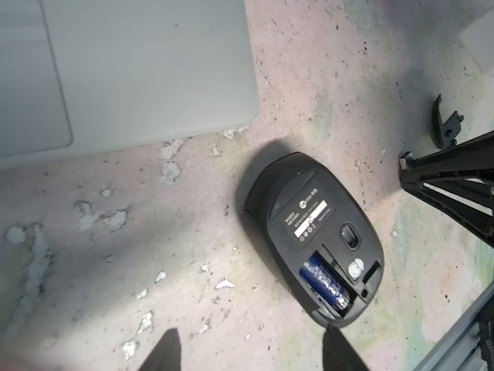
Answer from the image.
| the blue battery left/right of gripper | Right. |
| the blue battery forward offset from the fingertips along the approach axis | 2 inches. |
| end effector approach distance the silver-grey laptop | 2 inches. |
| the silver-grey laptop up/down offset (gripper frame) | Up by 3 inches. |
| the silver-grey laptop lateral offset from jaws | Left by 3 inches. |
